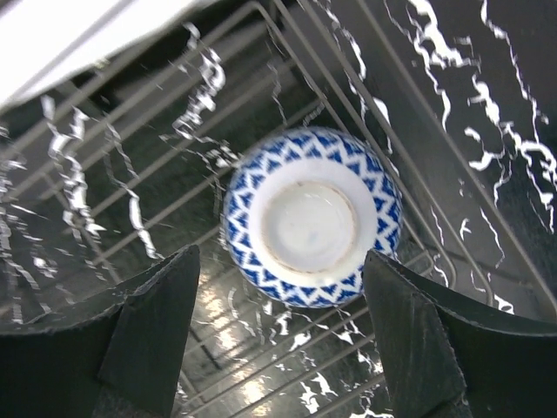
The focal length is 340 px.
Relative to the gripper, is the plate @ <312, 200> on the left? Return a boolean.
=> false
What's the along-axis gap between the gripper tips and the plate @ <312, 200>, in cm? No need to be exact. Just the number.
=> 3
